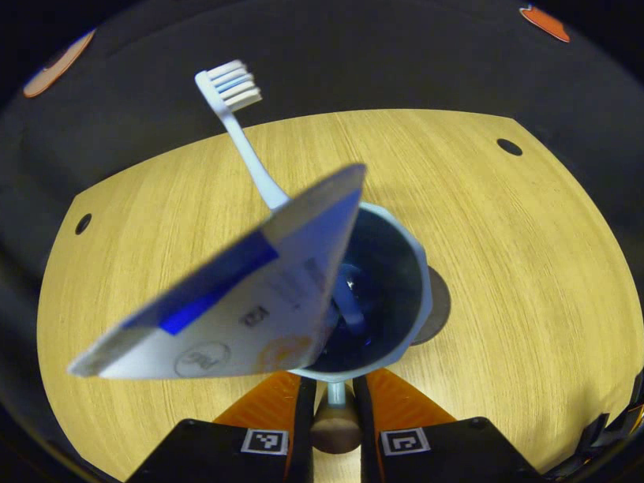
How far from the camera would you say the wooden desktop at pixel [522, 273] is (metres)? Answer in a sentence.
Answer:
From the viewpoint of this photo, the wooden desktop at pixel [522, 273] is 0.229 m away.
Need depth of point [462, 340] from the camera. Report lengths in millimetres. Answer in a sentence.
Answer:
Point [462, 340] lies at roughly 203 mm from the camera.
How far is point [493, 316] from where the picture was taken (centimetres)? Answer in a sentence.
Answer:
Point [493, 316] is at a depth of 21.1 cm.
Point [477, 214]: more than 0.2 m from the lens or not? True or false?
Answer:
true
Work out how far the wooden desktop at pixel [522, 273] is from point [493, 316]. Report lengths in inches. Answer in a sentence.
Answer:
Measured in 3D, the distance from the wooden desktop at pixel [522, 273] to point [493, 316] is 3.1 in.
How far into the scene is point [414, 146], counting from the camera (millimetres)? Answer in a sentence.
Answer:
Point [414, 146] sits 350 mm from the camera.
